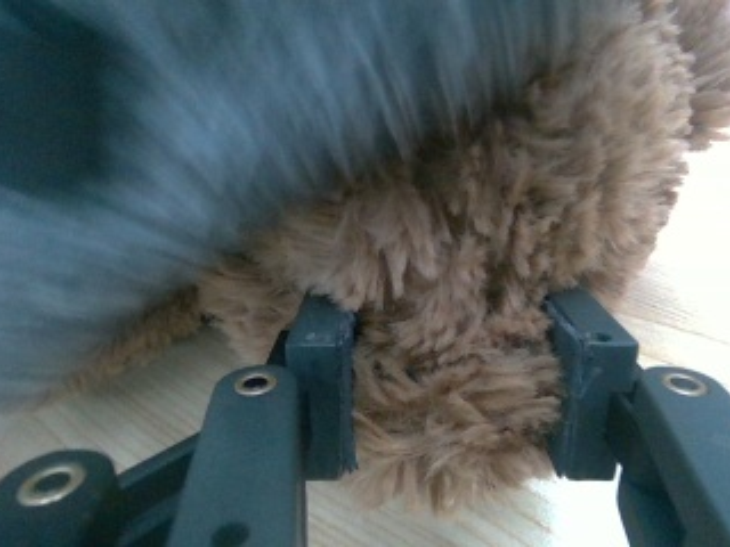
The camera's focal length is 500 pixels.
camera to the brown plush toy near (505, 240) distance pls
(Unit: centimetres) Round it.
Around 8 cm.
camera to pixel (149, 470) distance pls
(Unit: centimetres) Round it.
Around 6 cm.
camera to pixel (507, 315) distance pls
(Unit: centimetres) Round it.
Around 8 cm.
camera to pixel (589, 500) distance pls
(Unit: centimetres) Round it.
Around 11 cm.
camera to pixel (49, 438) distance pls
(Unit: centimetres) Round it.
Around 17 cm.
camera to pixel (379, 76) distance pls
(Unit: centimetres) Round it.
Around 7 cm.
